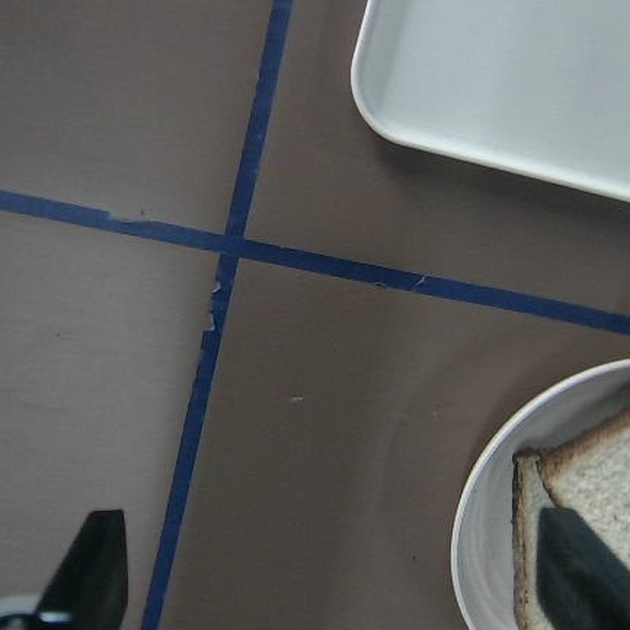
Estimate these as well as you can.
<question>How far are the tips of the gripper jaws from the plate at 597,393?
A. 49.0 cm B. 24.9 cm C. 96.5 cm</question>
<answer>B.</answer>
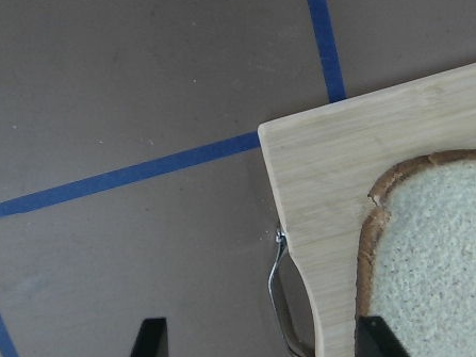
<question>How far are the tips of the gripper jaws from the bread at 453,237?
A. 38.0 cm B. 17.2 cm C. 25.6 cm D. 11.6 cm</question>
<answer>B.</answer>
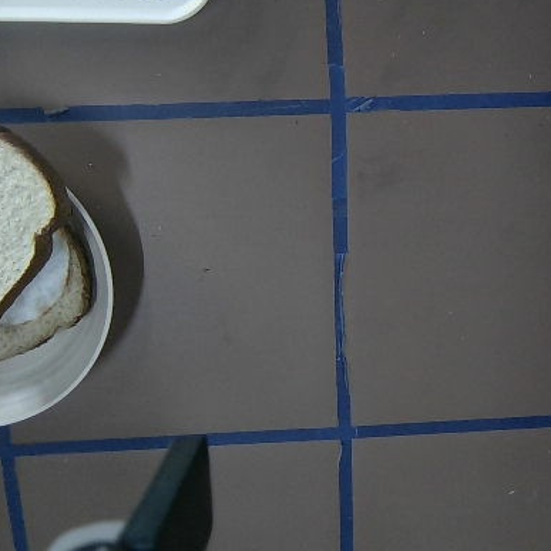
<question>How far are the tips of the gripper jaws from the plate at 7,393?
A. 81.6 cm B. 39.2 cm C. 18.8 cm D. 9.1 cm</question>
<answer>B.</answer>
